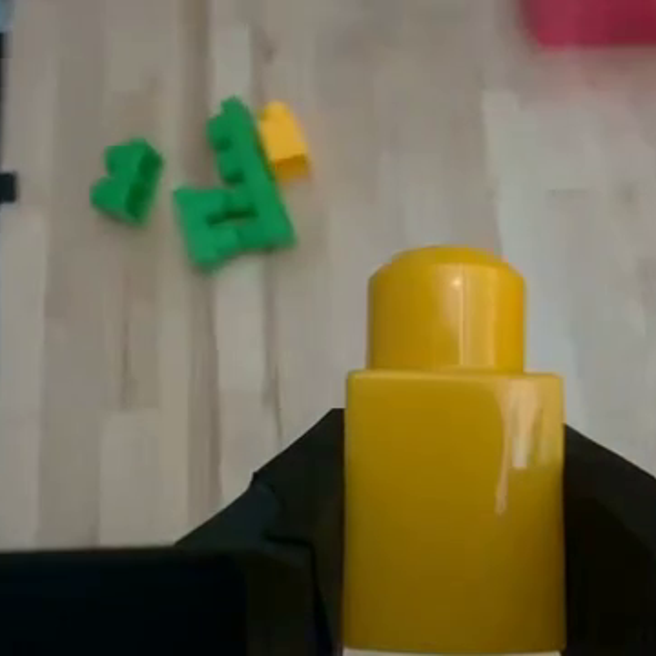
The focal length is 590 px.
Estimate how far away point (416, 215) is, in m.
0.495
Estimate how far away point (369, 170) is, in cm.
50.4
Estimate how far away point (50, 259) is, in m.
0.492
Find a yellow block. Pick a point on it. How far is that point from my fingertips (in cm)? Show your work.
Where the fingertips would meet: at (451, 431), depth: about 10.9 cm
Yellow block: at (445, 476), depth: about 7.8 cm
Ahead = object depth - fingertip depth = 7.8 - 10.9 = -3.1 cm
Right of the fingertips: about -0.4 cm
Down from the fingertips: about 0.1 cm
Total distance = sqrt(ahead^2 + right^2 + down^2) = sqrt((-3.1)^2 + (-0.4)^2 + 0.1^2) = 3.1 cm
